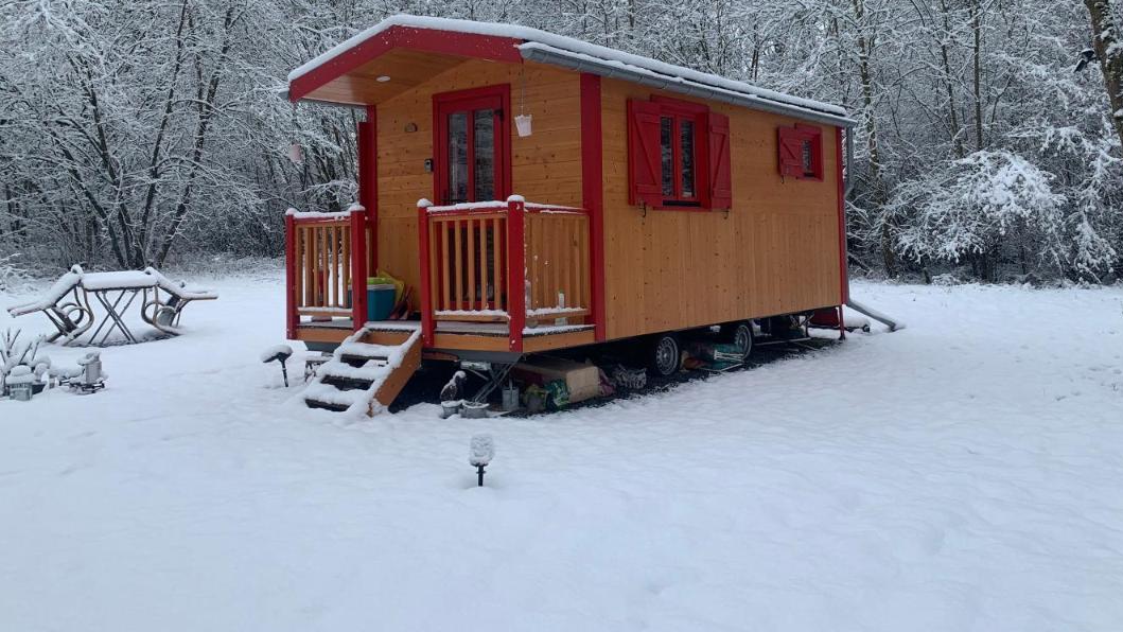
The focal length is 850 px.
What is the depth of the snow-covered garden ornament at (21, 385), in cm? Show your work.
Opposite edges: (20, 364), (20, 401)
Actual size: about 27.2 cm
Size in pixels = 401 - 364 = 37 px
Distance from the camera = focal length * actual size / size in pixels = 850 * 27.2 / 37 = 624.9 cm
